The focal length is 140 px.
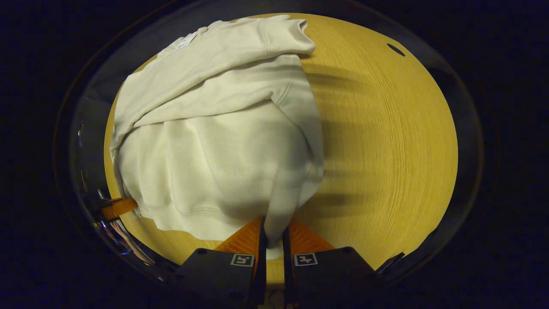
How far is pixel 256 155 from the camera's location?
0.413 feet

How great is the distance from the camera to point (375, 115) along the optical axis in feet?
0.430

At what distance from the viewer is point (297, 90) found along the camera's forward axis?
0.399 feet

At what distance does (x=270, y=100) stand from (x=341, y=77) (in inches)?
4.11

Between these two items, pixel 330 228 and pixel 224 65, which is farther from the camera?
pixel 330 228

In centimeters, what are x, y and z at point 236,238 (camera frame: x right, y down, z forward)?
(-3.2, 7.6, 9.3)

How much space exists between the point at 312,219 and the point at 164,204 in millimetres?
204

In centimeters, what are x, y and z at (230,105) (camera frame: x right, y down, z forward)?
(-4.5, -6.0, 12.5)

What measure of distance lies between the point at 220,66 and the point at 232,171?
13.9 centimetres

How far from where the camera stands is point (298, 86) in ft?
0.400

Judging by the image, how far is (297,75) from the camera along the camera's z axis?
124 mm

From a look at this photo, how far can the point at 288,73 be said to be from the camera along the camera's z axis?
12.4 cm

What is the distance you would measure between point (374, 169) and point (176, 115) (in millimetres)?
252

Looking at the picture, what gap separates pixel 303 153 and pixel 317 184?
0.037m

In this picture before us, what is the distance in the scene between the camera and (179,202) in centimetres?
12.9

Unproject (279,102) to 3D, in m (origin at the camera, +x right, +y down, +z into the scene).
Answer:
(0.004, -0.060, 0.121)

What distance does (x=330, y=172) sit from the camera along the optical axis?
13.8 centimetres

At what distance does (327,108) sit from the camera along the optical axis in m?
0.137

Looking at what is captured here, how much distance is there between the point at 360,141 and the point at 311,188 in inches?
3.30
